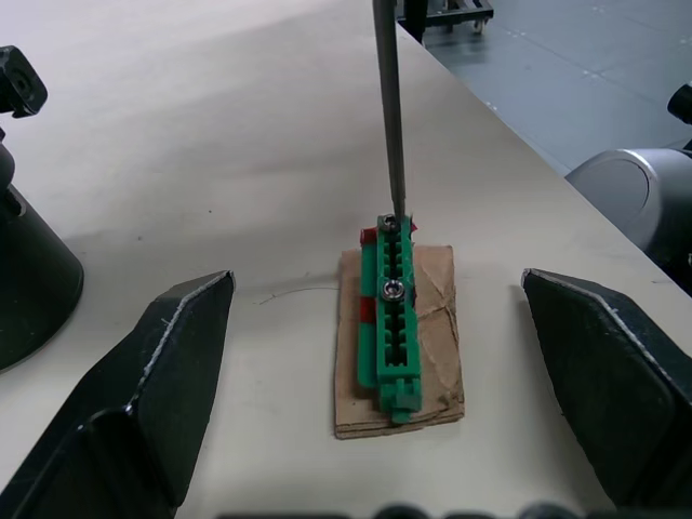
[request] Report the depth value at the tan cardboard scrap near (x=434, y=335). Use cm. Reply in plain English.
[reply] The depth is 9.6 centimetres.
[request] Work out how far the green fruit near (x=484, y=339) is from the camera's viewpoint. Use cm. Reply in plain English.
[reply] I don't see a green fruit.
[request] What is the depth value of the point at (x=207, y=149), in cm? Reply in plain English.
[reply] I'd estimate 16.3 centimetres.
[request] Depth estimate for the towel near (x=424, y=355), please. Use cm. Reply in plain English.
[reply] I don't see the towel anywhere in the frame.
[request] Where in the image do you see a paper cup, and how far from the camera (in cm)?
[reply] I can't answer that: there isn't a paper cup in the photo.
